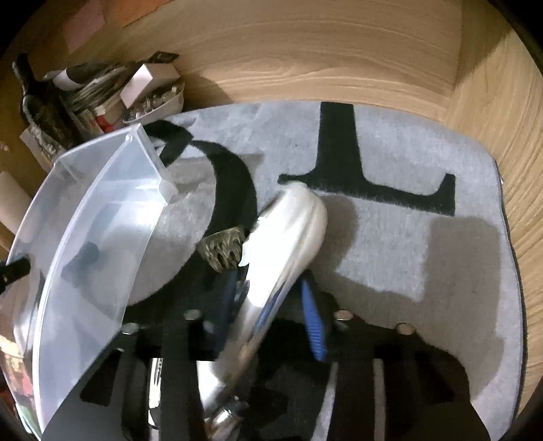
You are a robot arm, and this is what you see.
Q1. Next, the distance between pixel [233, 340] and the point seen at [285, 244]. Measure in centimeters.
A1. About 5.5 centimetres

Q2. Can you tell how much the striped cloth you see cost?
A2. No, I can't tell the cloth's price from the photo.

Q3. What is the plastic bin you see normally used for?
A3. It is normally used for holding or storing things.

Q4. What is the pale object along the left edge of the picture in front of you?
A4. A plastic bin

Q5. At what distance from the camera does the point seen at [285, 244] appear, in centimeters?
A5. About 10.8 centimetres

